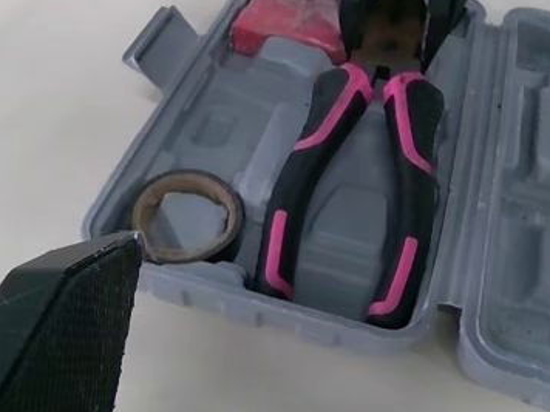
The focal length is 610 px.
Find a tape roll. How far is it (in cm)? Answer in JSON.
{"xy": [204, 184], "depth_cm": 22.8}
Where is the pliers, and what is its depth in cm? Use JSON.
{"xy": [390, 53], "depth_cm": 24.6}
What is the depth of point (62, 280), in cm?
7.3
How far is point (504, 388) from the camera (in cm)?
18.5
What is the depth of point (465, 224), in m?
0.218
